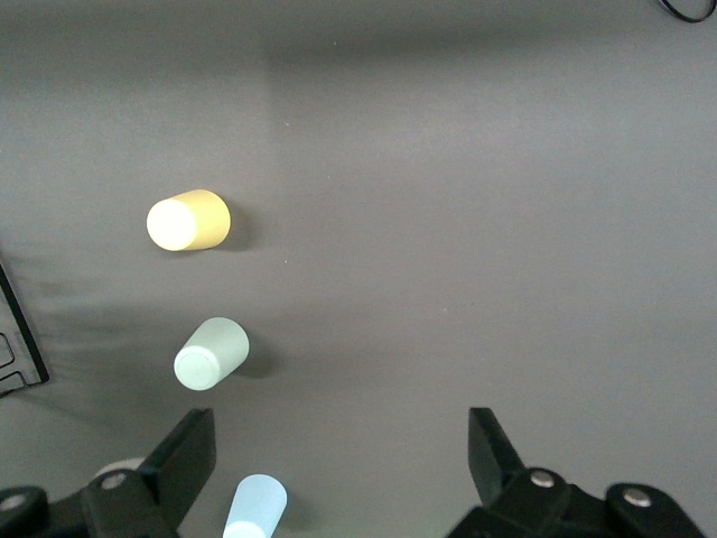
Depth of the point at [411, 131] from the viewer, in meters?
approximately 0.528 m
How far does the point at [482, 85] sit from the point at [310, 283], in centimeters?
approximately 32.2 cm
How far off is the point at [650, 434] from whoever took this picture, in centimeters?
approximately 59.7 cm
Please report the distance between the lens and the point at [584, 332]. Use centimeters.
approximately 57.0 cm
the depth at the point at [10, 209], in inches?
approximately 22.2 in
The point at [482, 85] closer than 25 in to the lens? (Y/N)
Y
